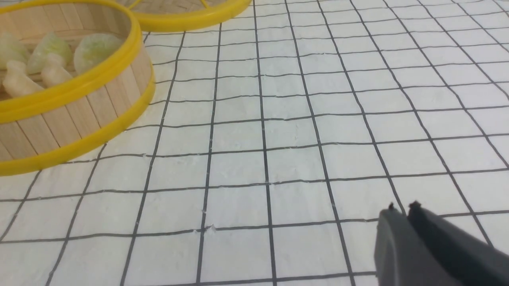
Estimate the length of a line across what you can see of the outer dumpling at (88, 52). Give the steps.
Physical span ≈ 4.9 cm
Edge pixels: (74, 62), (113, 35)
Span in the image = √((113 − 74)² + (62 − 35)²) = 47 px
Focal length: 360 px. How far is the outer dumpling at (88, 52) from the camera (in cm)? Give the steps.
Distance from the camera = focal length × physical span / span in the image = 360 × 4.9 / 47 = 37.5 cm
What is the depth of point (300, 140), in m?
0.318
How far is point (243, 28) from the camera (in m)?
0.483
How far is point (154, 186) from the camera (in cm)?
28.9
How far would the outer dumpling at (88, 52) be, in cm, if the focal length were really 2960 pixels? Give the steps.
Distance from the camera = focal length × physical span / span in the image = 2960 × 4.9 / 47 = 308.6 cm
